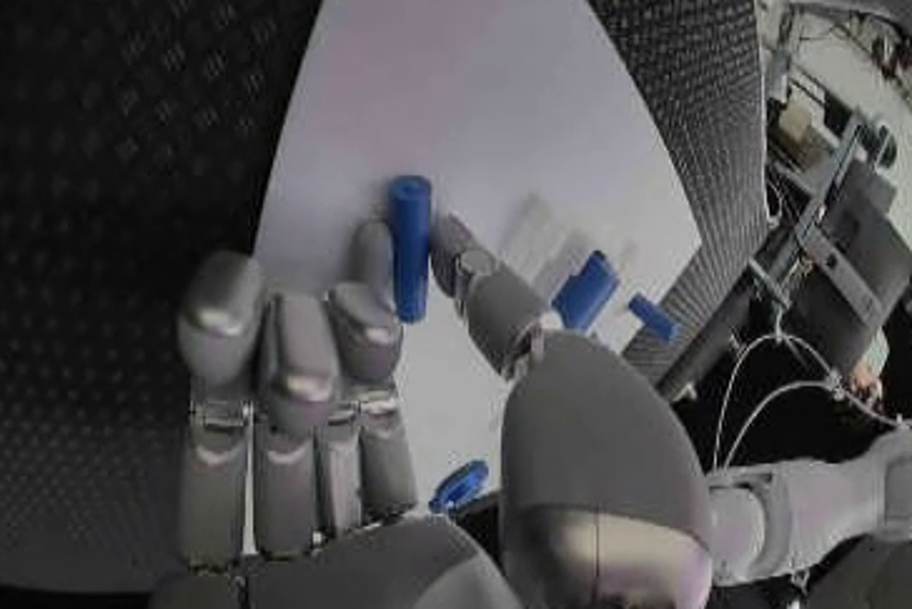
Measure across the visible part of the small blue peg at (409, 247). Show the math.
Physical size: about 5.7 cm
Edges: (409, 176), (409, 324)
Size in the image = 324 - 176 = 148 px
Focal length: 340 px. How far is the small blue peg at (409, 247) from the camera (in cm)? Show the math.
Depth = focal length * physical size / size in the image = 340 * 5.7 / 148 = 13.1 cm
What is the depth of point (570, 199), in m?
0.161
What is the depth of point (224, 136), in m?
0.087
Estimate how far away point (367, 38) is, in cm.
8.4
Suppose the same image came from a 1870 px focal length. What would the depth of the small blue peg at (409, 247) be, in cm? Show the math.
Depth = focal length * physical size / size in the image = 1870 * 5.7 / 148 = 72.0 cm
